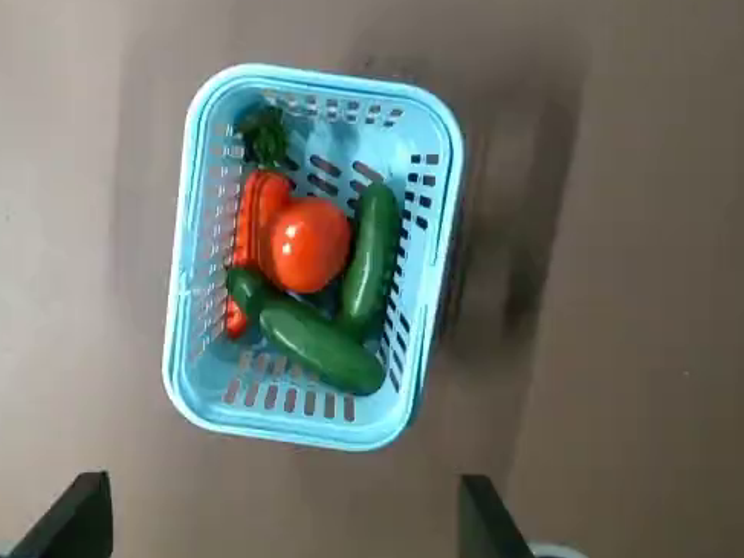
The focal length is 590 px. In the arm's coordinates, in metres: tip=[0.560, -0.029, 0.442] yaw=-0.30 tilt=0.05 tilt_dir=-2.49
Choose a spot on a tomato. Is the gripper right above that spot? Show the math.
Tomato: pixel (309, 243)
Spot straight below the gripper: (326, 267)
Offset right in the picture ≈ -0.014 m
Offset up in the picture ≈ 0.023 m
Picture right, in the arm's axes = (cos(yaw), sin(yaw)) = (cos(-0.30), sin(-0.30)) = (0.955, -0.296)
Picture up, in the arm's axes = (-sin(yaw), cos(yaw)) = (0.296, 0.955)
Move = offset right × picture right + offset up × picture up = -0.014 × (0.955, -0.296) + 0.023 × (0.296, 0.955) = (-0.007, 0.026) m
Target = tip + move = (0.560, -0.029) + (-0.007, 0.026) = (0.553, -0.003) m
Distance to move = √((-0.007)² + 0.026²) = 0.027 m
Lined up (within 0.02 m)? 0.027 ≥ 0.02, so no
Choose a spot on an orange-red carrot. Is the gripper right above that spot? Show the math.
Orange-red carrot: pixel (252, 227)
Spot straight below the gripper: (326, 267)
Offset right in the picture ≈ -0.067 m
Offset up in the picture ≈ 0.035 m
Picture right, in the arm's axes = (cos(yaw), sin(yaw)) = (cos(-0.30), sin(-0.30)) = (0.955, -0.296)
Picture up, in the arm's axes = (-sin(yaw), cos(yaw)) = (0.296, 0.955)
Move = offset right × picture right + offset up × picture up = -0.067 × (0.955, -0.296) + 0.035 × (0.296, 0.955) = (-0.054, 0.053) m
Target = tip + move = (0.560, -0.029) + (-0.054, 0.053) = (0.506, 0.024) m
Distance to move = √((-0.054)² + 0.053²) = 0.076 m
Lined up (within 0.02 m)? 0.076 ≥ 0.02, so no
